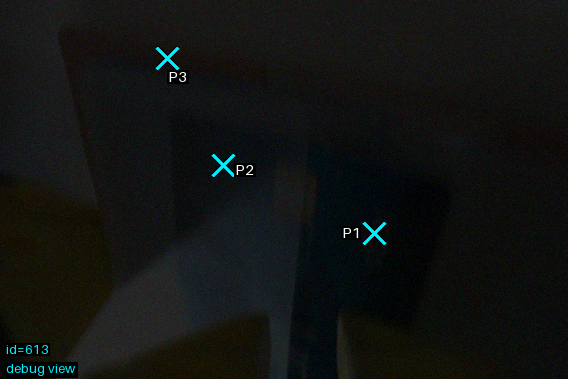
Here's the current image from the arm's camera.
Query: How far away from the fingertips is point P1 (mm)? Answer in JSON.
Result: {"answer_mm": 29}
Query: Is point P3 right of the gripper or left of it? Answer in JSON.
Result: {"answer": "left"}
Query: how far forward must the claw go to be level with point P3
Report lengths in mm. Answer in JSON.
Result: {"answer_mm": 29}
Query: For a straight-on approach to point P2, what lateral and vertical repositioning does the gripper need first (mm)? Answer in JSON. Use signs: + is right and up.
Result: {"right_mm": -17, "up_mm": 34}
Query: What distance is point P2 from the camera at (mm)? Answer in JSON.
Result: {"answer_mm": 90}
